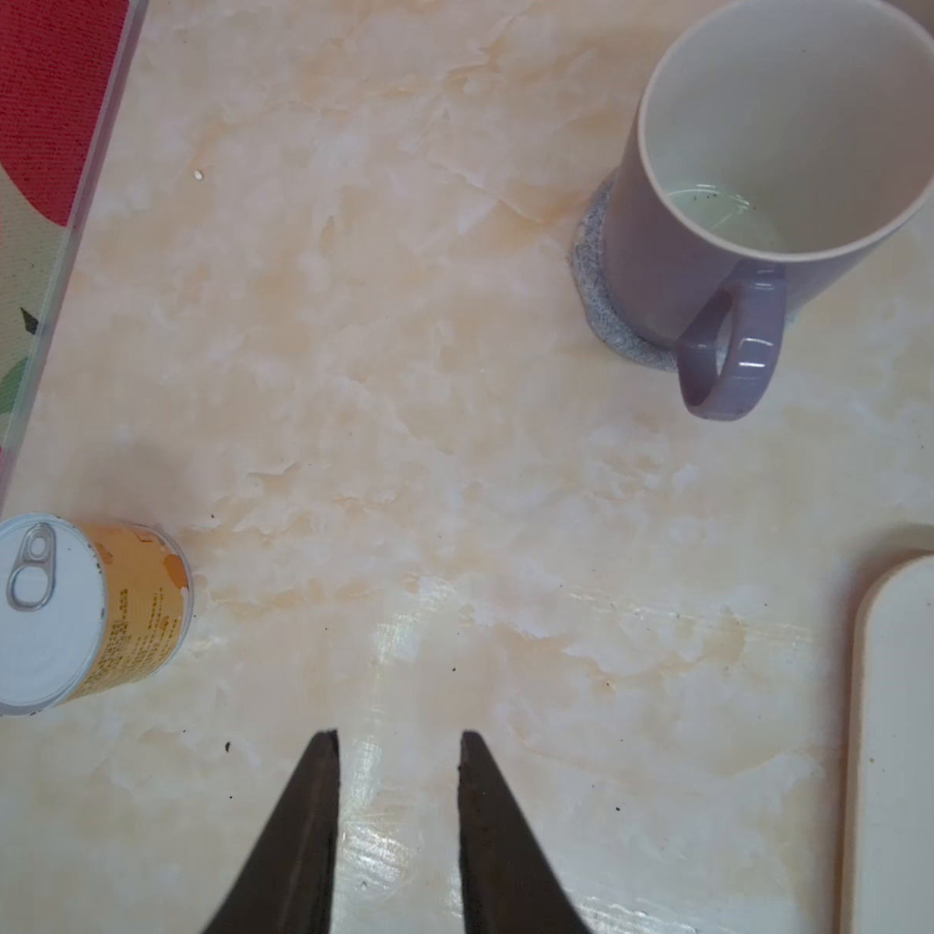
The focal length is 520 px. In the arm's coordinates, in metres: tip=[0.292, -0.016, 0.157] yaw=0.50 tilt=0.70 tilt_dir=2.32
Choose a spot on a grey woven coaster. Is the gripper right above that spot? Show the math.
Grey woven coaster: pixel (594, 283)
Spot straight below the gripper: (457, 649)
Offset right in the image ≈ 0.069 m
Offset up in the image ≈ 0.158 m
Image right, in the arm's axes = (cos(yaw), sin(yaw)) = (cos(0.50), sin(0.50)) = (0.878, 0.479)
Image up, in the arm's axes = (-sin(yaw), cos(yaw)) = (-0.479, 0.878)
Move = offset right × image right + offset up × image up = 0.069 × (0.878, 0.479) + 0.158 × (-0.479, 0.878) = (-0.015, 0.172) m
Target = tip + move = (0.292, -0.016) + (-0.015, 0.172) = (0.277, 0.156) m
Length of the move = √((-0.015)² + 0.172²) = 0.173 m
Lined up (within 0.02 m)? 0.173 ≥ 0.02, so no
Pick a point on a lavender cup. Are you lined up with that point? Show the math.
Lavender cup: pixel (784, 162)
Spot straight below the gripper: (457, 649)
Offset right in the image ≈ 0.142 m
Offset up in the image ≈ 0.185 m
Image right, in the arm's axes = (cos(yaw), sin(yaw)) = (cos(0.50), sin(0.50)) = (0.878, 0.479)
Image up, in the arm's axes = (-sin(yaw), cos(yaw)) = (-0.479, 0.878)
Move = offset right × image right + offset up × image up = 0.142 × (0.878, 0.479) + 0.185 × (-0.479, 0.878) = (0.036, 0.230) m
Target = tip + move = (0.292, -0.016) + (0.036, 0.230) = (0.328, 0.214) m
Length of the move = √(0.036² + 0.230²) = 0.233 m
Lined up (within 0.02 m)? 0.233 ≥ 0.02, so no
